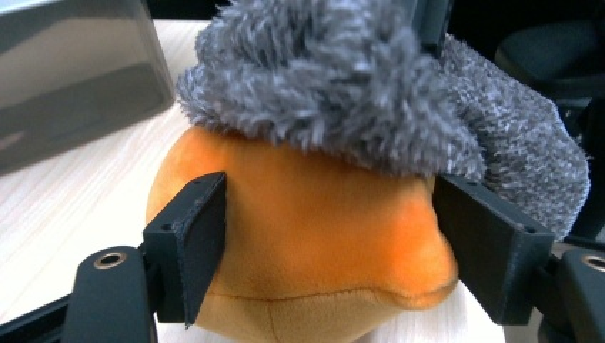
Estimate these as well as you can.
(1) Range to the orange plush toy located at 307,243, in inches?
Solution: Its depth is about 3.3 inches.
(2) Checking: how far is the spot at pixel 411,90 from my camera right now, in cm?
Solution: The depth is 7.8 centimeters.
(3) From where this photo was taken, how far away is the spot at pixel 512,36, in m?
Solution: Looks like 0.287 meters.
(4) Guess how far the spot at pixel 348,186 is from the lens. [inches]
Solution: Somewhere near 3.2 inches.
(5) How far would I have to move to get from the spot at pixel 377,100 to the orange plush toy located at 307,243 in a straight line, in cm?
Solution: I get 4.2 centimeters.
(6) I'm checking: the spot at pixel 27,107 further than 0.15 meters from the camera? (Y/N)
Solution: Y
